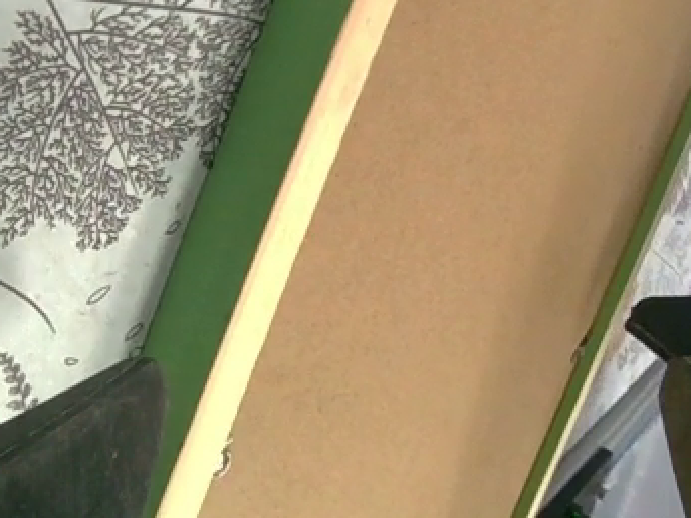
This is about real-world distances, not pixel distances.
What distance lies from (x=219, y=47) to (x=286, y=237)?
4.2 centimetres

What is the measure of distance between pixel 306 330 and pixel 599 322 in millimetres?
267

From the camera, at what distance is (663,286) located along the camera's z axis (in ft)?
2.080

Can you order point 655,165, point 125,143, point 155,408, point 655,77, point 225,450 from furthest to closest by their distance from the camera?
point 655,165
point 655,77
point 225,450
point 125,143
point 155,408

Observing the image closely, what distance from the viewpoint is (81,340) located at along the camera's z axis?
0.181 m

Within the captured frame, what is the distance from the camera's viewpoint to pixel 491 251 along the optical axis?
31.3cm

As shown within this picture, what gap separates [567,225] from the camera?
368mm

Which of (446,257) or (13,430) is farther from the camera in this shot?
(446,257)

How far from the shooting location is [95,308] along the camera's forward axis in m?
0.180

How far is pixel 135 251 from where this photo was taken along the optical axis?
7.23 inches

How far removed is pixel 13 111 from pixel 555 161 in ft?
0.753

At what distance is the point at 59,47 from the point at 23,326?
0.053 meters

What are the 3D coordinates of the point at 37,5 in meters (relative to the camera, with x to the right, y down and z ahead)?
(-0.050, -0.041, 0.145)

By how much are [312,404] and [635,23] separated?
0.705ft

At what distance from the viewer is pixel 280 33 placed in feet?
0.604

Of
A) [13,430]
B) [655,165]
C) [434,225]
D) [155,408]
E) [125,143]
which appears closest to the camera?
[13,430]

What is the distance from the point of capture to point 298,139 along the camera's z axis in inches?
7.09

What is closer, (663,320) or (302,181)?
(302,181)

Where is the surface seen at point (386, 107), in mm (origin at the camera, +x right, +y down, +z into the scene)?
(11, -39, 221)

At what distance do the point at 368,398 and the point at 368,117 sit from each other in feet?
0.329

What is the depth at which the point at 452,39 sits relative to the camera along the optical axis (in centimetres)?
23.4

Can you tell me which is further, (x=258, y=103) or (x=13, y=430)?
(x=258, y=103)

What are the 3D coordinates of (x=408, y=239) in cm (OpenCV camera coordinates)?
(1.9, -0.6, 25.8)
